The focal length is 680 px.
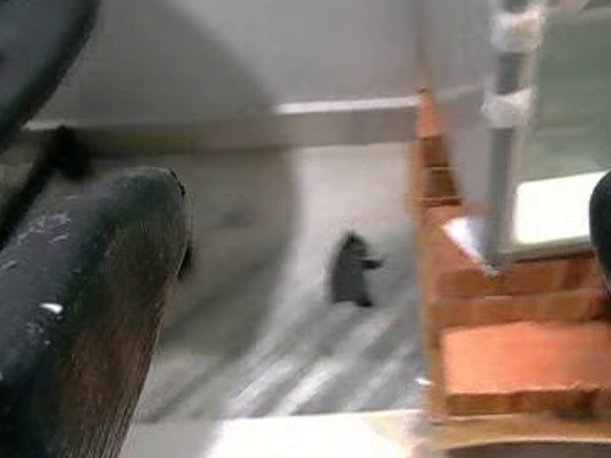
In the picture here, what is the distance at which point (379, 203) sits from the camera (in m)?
1.06

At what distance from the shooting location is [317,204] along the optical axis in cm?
107.9

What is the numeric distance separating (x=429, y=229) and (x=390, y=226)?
0.20m

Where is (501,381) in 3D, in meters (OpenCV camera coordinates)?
(0.228, 0.178, 0.794)

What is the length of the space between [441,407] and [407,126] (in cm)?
47.8

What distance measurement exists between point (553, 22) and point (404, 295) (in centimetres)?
47.9

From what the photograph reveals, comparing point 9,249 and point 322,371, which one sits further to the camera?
point 322,371

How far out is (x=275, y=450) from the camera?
853 mm

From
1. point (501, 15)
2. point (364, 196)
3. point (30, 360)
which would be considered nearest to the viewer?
point (30, 360)

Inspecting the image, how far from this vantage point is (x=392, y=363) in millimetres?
898

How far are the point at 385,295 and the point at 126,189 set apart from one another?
35.11 inches

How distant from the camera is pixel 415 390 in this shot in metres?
0.87

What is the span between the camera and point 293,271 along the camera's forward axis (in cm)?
100.8

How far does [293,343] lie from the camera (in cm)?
93.8

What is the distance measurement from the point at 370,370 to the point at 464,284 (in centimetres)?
19.1

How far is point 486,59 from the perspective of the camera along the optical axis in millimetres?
533

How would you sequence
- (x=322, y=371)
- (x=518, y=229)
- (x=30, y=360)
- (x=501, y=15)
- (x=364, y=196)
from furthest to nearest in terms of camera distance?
(x=364, y=196) > (x=322, y=371) > (x=518, y=229) > (x=501, y=15) > (x=30, y=360)

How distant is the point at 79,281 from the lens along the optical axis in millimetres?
69

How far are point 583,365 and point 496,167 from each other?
320 millimetres

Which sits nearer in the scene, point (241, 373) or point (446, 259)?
point (446, 259)

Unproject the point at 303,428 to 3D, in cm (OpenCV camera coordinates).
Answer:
(0.0, 24.5, 86.5)

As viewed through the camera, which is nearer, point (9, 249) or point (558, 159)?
point (9, 249)

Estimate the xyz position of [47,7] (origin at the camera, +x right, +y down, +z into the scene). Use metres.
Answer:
(-0.269, -0.232, 0.713)
